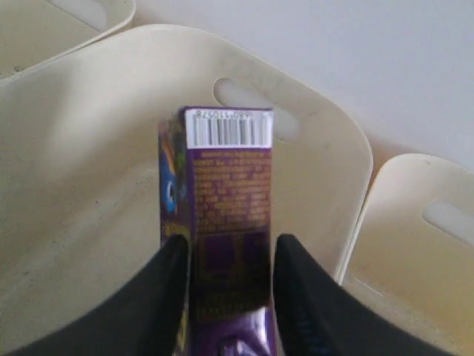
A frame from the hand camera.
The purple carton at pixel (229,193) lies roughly 1.1 inches from the fingertips.
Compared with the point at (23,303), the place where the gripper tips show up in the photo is higher.
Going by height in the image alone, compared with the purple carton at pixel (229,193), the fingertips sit lower.
